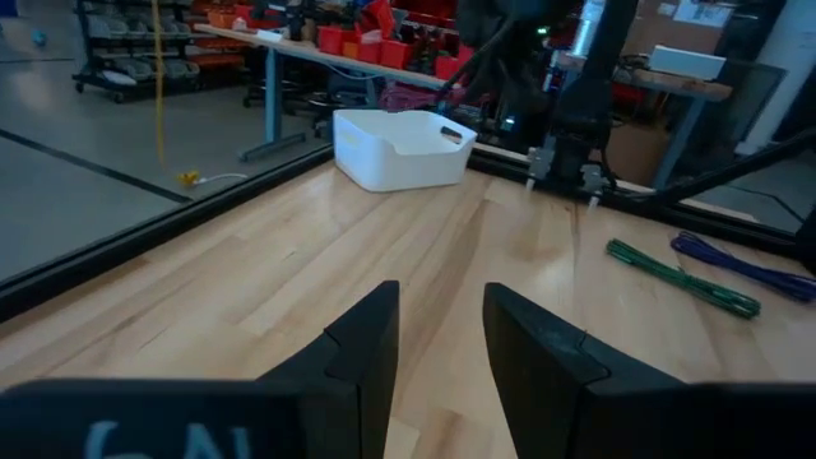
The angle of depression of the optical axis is 28 deg.
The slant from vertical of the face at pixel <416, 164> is 2 deg.
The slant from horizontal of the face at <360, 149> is 87 deg.
